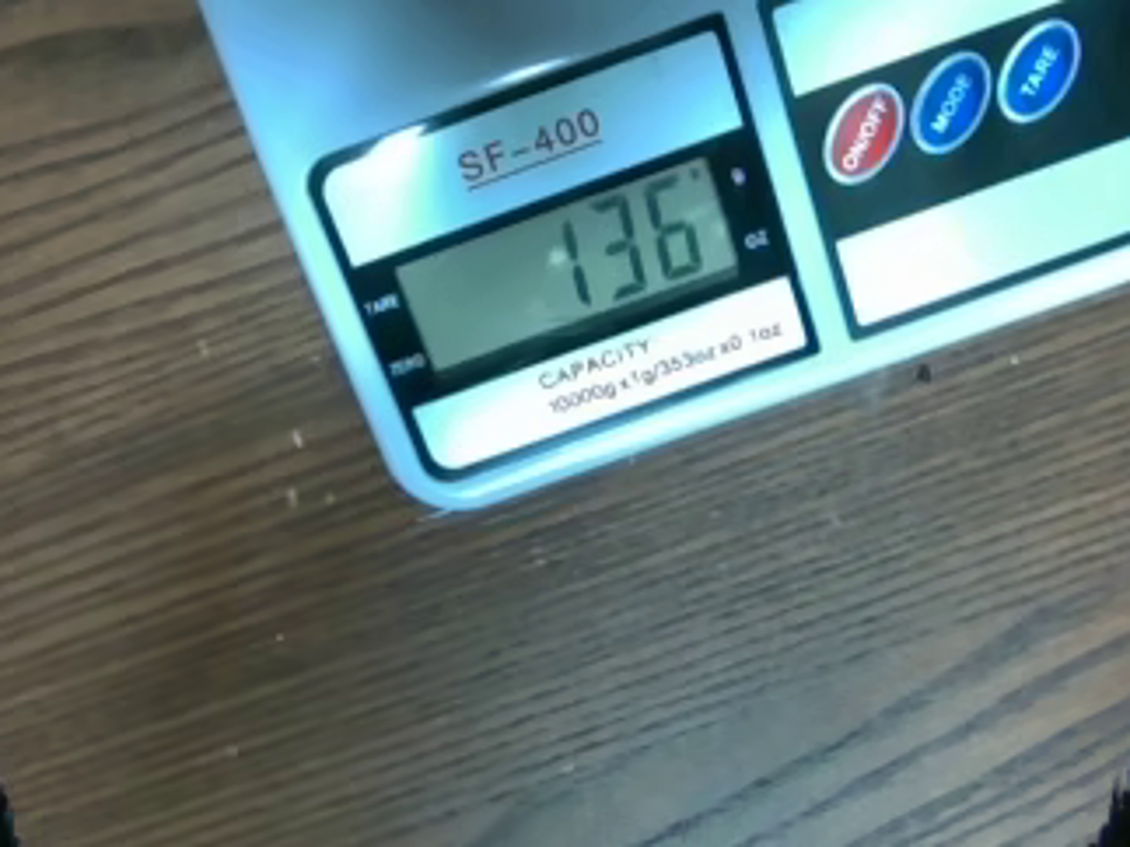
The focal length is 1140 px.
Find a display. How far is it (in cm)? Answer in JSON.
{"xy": [599, 257], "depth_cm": 18.1}
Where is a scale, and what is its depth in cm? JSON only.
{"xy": [708, 138], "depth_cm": 17.7}
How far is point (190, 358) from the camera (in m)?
0.200
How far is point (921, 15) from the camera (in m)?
0.173
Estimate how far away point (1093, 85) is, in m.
0.178
